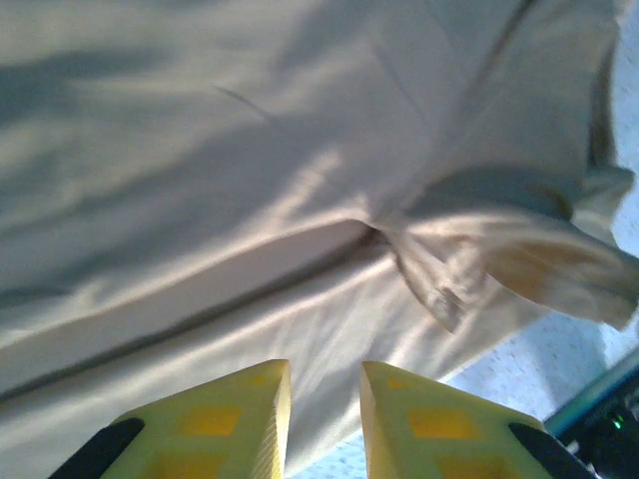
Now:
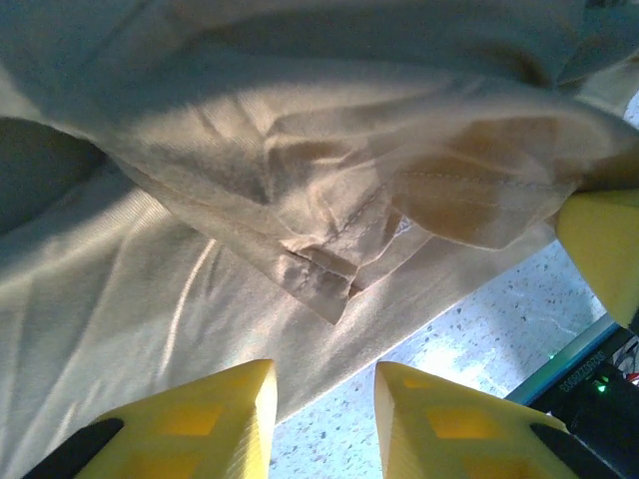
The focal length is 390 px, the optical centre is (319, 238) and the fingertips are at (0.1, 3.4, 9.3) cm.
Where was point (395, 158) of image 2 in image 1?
[492, 245]
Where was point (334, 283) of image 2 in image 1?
[456, 309]
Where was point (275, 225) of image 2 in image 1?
[439, 273]
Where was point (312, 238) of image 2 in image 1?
[448, 282]
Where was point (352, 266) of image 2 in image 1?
[462, 302]
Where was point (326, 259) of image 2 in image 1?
[452, 296]
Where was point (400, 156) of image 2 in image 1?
[495, 244]
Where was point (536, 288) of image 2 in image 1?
[562, 334]
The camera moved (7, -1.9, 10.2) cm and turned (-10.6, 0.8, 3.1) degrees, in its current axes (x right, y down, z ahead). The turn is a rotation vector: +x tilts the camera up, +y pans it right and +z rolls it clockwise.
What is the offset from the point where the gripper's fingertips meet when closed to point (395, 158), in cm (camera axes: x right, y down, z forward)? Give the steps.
Same point in image 1: (492, 245)
Lens distortion: small
Corrected for the turn = (492, 245) rotated by (10.6, -0.8, -3.1) degrees = (486, 163)
Disparity in x = 486 - 395 = 91 px
Pixels from centre = 486 - 319 = 167 px
Depth = (focal length × move right - pixels from centre × move ahead) / disparity = (390 × 7 - 167 × 10.2) / 91 = (2730 - 1703.4) / 91 = 1026.6 / 91 = 11.3 cm
Right of the camera = (x - centre x) × depth / focal length = (395 - 319) × 11.3 / 390 = 2.2 cm
Down from the camera = (y - centre y) × depth / focal length = (158 - 238) × 11.3 / 390 = -2.3 cm
Offset = (right, down, depth) - fingertips = (2.2, -2.3, 11.3) - (0.1, 3.4, 9.3) = (2.1, -5.7, 2.0) cm
Would closing now pinch that exact spot? no
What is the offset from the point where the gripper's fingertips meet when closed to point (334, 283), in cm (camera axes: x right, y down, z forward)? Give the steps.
Same point in image 1: (456, 309)
Lens distortion: small
Corrected for the turn = (456, 309) rotated by (10.6, -0.8, -3.1) degrees = (450, 229)
Disparity in x = 450 - 334 = 116 px
Pixels from centre = 450 - 319 = 131 px
Depth = (focal length × move right - pixels from centre × move ahead) / disparity = (390 × 7 - 131 × 10.2) / 116 = (2730 - 1336.2) / 116 = 1393.8 / 116 = 12.0 cm
Right of the camera = (x - centre x) × depth / focal length = (334 - 319) × 12.0 / 390 = 0.5 cm
Down from the camera = (y - centre y) × depth / focal length = (283 - 238) × 12.0 / 390 = 1.4 cm
Offset = (right, down, depth) - fingertips = (0.5, 1.4, 12.0) - (0.1, 3.4, 9.3) = (0.4, -2.0, 2.7) cm
Would closing now pinch that exact spot? no
